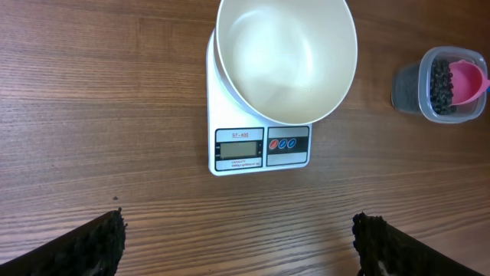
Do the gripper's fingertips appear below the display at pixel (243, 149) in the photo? Yes.
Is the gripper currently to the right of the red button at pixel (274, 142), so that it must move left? No.
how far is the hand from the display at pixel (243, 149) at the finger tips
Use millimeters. 233 mm.
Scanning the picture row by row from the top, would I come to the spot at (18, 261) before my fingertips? No.
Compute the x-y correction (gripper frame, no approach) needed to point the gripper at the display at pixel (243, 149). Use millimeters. Left 3 mm, then down 84 mm.
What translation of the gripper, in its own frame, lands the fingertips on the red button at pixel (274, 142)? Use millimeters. Right 39 mm, then down 83 mm, then forward 235 mm.
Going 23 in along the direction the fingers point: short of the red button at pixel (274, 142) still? No.
